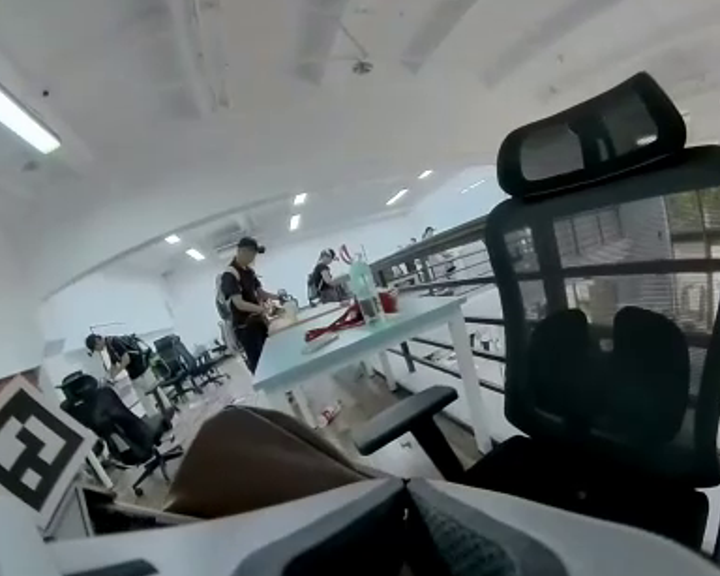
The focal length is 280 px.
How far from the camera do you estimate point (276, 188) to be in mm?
3220

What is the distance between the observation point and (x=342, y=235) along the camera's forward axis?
5669mm

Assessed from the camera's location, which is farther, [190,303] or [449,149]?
[190,303]

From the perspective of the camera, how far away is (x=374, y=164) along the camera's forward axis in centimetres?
355.0

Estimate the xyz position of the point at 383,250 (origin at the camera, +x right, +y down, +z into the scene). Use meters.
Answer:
(0.470, -0.775, 5.833)

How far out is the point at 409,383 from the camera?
1897 mm

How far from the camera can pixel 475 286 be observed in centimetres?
109.1

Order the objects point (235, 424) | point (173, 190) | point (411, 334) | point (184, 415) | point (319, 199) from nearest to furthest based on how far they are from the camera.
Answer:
point (235, 424) → point (411, 334) → point (173, 190) → point (184, 415) → point (319, 199)

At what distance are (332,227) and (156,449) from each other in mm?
4573

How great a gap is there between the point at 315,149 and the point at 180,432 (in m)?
3.606

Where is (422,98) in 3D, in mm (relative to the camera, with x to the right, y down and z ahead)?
(767, -2622, 3568)

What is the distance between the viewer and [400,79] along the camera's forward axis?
3440 millimetres

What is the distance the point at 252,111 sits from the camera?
3.028 meters

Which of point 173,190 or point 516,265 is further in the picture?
point 173,190

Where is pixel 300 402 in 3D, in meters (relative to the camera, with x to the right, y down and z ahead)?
(-0.445, 0.810, 1.932)

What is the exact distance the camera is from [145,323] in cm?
447.0

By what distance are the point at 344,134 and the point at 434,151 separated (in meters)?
1.262

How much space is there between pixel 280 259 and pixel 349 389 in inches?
141.26

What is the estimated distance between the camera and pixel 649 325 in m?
0.302

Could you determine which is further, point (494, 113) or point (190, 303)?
point (190, 303)

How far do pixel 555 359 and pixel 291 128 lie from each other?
3.578m

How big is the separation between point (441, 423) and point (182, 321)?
565.2cm

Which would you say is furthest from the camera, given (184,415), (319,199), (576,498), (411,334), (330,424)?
(319,199)
